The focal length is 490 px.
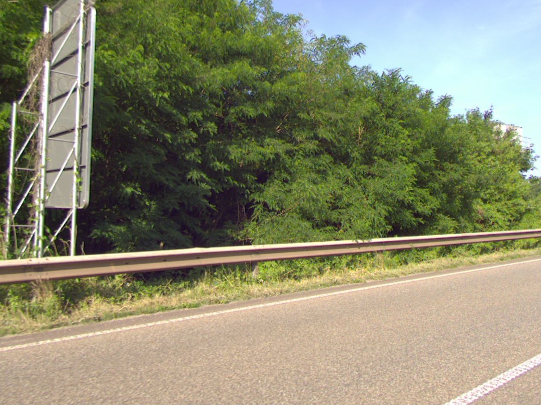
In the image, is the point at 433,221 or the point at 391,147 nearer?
the point at 391,147

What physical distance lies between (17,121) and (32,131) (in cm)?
102

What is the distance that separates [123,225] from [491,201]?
2240 cm

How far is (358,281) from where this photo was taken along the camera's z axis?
9.79 meters

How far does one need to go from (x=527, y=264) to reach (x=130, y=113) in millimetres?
10802

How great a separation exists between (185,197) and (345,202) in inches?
225

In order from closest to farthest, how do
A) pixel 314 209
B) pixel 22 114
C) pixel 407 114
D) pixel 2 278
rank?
pixel 2 278, pixel 22 114, pixel 314 209, pixel 407 114

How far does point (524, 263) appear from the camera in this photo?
13.5 metres

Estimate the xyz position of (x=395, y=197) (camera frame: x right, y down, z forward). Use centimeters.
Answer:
(390, -15, 1584)

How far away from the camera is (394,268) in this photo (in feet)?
37.2

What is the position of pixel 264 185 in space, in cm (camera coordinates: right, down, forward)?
(-22, -54, 1602)

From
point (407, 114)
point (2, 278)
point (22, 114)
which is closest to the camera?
point (2, 278)

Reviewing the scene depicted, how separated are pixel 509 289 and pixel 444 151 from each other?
1074 centimetres

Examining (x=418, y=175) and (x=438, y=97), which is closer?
(x=418, y=175)

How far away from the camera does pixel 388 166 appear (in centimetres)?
1618

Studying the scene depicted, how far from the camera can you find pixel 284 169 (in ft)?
53.3

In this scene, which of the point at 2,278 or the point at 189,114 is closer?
the point at 2,278

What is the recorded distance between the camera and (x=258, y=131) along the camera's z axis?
1864cm

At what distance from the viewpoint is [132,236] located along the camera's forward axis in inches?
480

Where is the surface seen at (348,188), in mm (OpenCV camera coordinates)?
(2547, -457, 16463)

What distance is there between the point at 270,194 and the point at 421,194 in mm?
5741

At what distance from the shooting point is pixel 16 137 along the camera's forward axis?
9.93m

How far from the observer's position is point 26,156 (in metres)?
10.0
